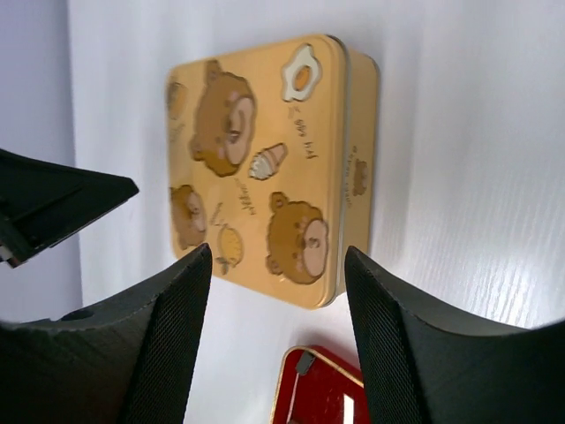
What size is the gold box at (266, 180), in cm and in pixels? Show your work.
True span: about 17.4 cm
Opposite edges: (259, 291), (275, 43)
Apparent span = sqrt((275 - 259)^2 + (291 - 43)^2) = 249 px
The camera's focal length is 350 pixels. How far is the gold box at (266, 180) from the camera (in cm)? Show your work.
Depth = focal length * true span / apparent span = 350 * 17.4 / 249 = 24.5 cm
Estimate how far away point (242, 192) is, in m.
0.26
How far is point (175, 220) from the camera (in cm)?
32.2
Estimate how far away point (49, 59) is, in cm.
56.9
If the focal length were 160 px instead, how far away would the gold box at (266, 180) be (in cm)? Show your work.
Depth = focal length * true span / apparent span = 160 * 17.4 / 249 = 11.2 cm
